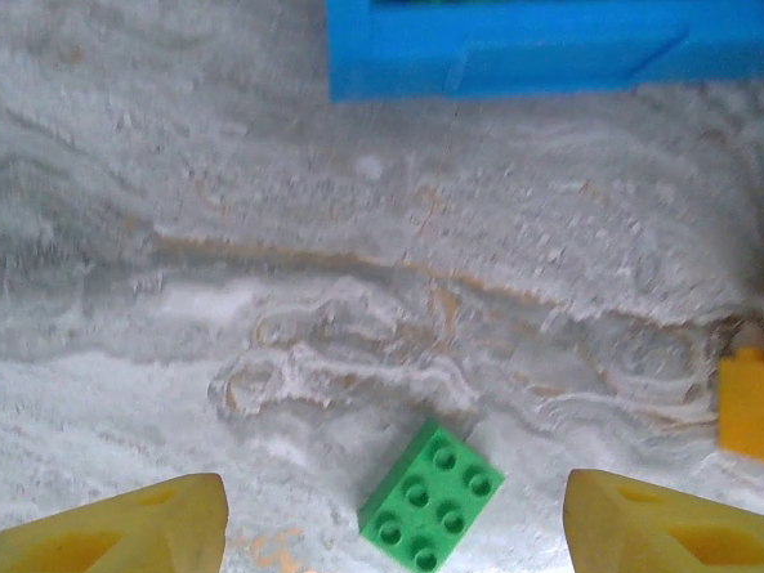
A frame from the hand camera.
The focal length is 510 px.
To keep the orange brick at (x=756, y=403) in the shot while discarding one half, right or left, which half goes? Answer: left
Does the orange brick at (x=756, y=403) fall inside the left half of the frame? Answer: no
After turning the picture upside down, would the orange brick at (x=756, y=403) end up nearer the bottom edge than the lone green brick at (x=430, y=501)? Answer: yes
